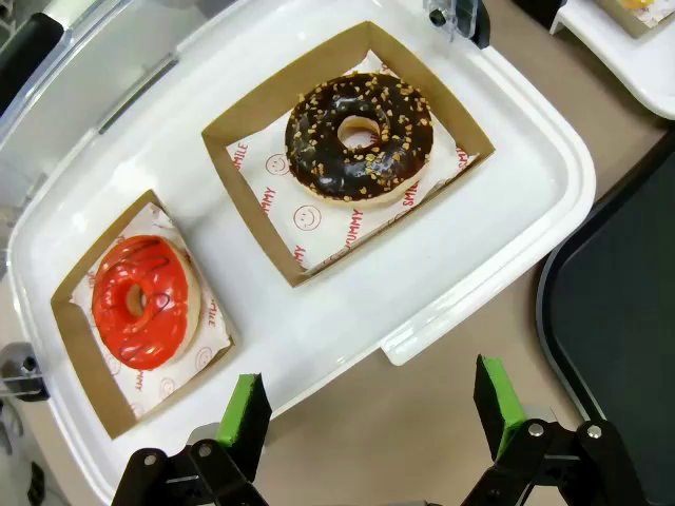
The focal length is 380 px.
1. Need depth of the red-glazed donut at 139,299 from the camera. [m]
0.245 m
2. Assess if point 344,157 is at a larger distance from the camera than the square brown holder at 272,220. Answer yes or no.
no
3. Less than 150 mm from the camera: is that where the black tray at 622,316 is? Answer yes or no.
no
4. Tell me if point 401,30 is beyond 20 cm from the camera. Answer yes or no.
yes
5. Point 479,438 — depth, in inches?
8.4 in
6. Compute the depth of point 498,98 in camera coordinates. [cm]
22.4 cm
